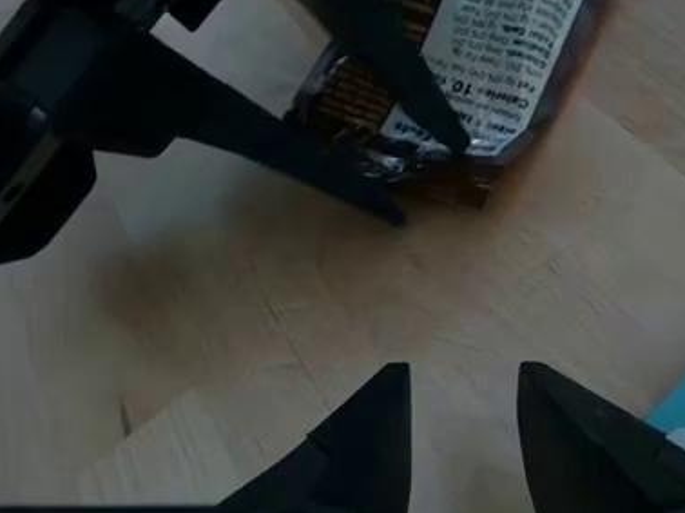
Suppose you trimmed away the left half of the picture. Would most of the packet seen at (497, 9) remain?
Yes
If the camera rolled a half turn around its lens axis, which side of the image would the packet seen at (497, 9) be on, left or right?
Left
